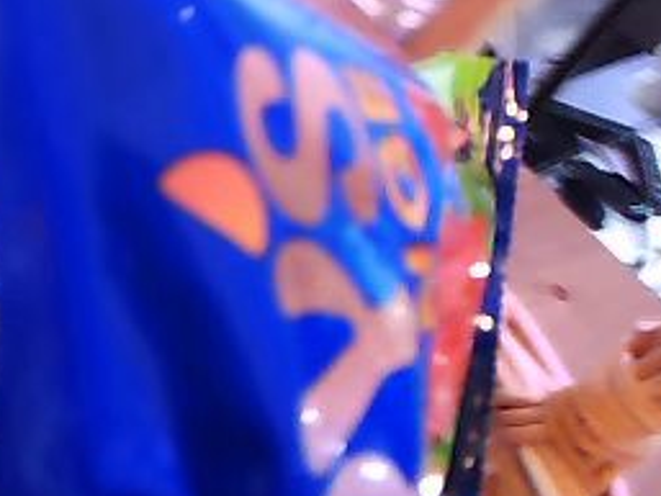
Looking through the camera, the spot at (564, 415) is about 0.230 m away.
The Euclidean distance from the spot at (536, 186) to the spot at (564, 415) measures 0.381 m.
In terms of distance to the camera, between the spot at (515, 340) and the spot at (564, 332) the larger belongs to the spot at (564, 332).
The estimated distance from the spot at (515, 340) to the spot at (572, 461) is 0.035 m.
The camera depth at the spot at (603, 289) is 0.557 m.
The photo places the spot at (543, 204) at a depth of 0.590 m.
